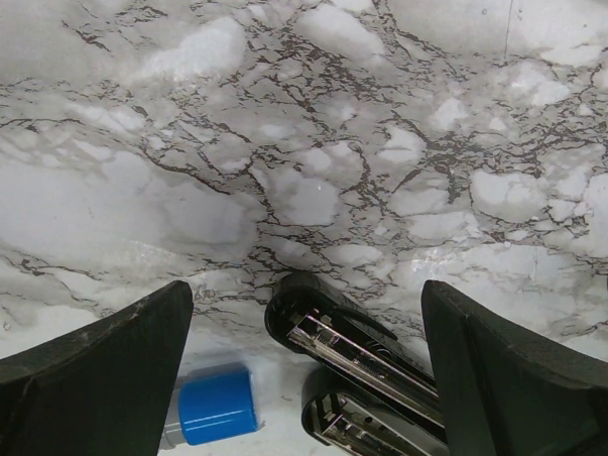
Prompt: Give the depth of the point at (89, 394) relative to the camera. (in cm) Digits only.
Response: 8.4

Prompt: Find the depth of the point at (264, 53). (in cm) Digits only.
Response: 17.0

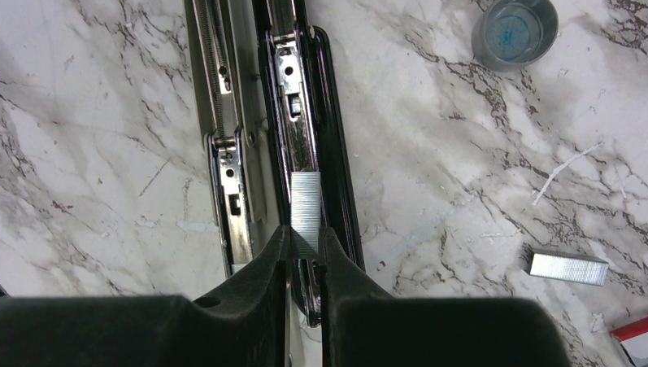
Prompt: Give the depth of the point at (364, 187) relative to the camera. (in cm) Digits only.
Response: 19.0

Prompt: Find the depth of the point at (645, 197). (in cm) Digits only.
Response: 17.2

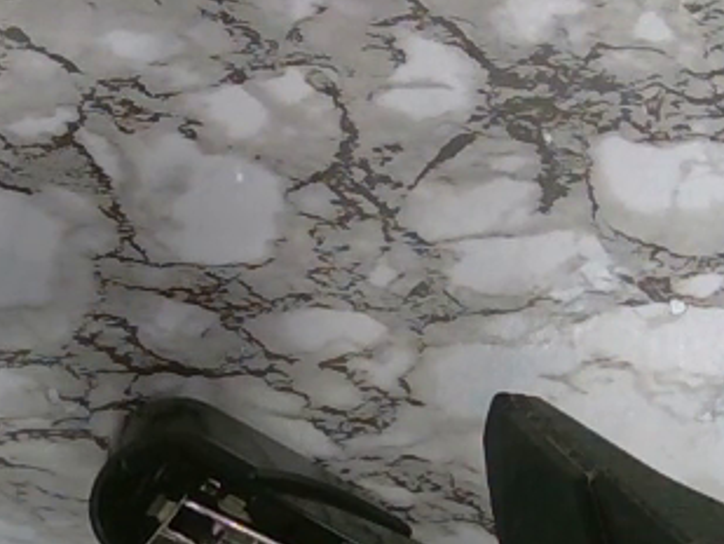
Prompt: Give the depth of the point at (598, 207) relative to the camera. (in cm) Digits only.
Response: 20.4

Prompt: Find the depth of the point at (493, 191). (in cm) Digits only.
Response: 19.8

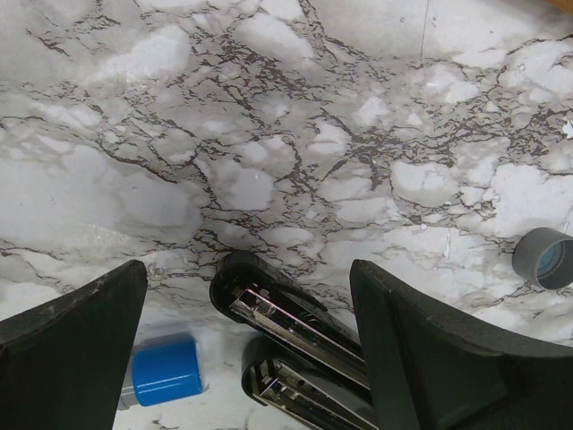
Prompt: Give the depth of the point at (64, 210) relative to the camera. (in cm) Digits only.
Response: 17.3

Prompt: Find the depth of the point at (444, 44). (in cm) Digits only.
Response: 18.5

